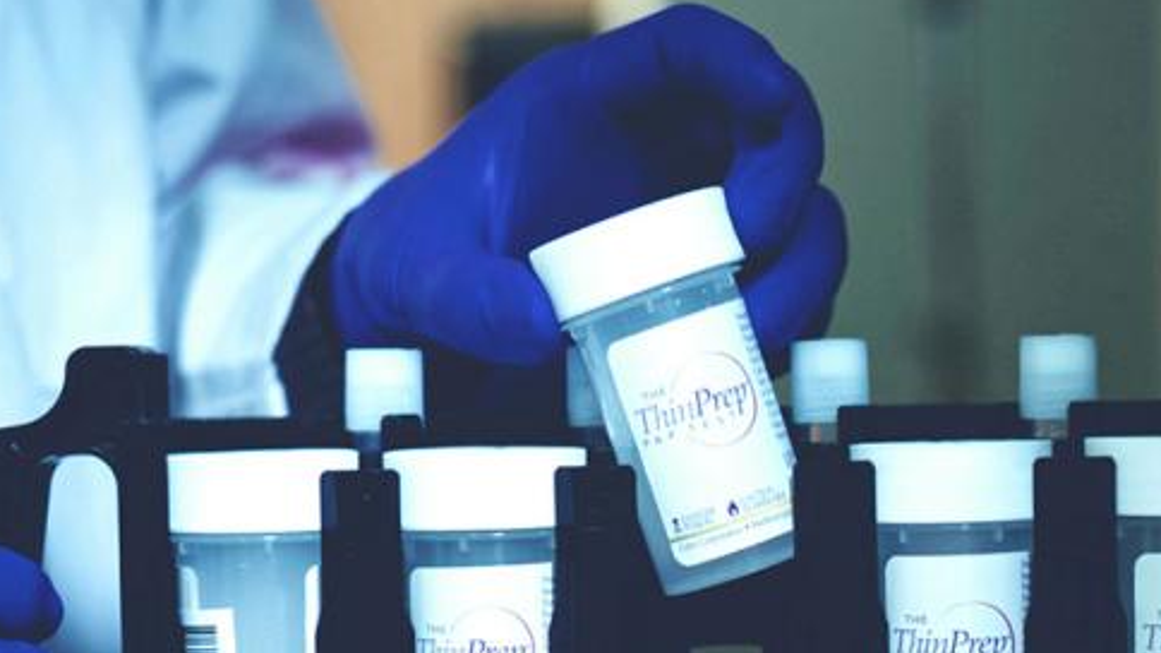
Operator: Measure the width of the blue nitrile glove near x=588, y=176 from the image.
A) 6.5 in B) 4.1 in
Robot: B)
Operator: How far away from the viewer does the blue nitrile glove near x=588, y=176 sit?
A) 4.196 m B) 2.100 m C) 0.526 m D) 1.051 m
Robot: C)
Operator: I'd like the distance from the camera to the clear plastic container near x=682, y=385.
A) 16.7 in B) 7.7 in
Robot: A)
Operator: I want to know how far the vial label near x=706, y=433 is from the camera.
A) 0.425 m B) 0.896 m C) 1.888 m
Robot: A)
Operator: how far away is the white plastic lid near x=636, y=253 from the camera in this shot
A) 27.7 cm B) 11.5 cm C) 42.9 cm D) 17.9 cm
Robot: C)
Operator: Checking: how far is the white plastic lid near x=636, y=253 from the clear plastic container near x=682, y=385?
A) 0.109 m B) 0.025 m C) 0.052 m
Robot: B)
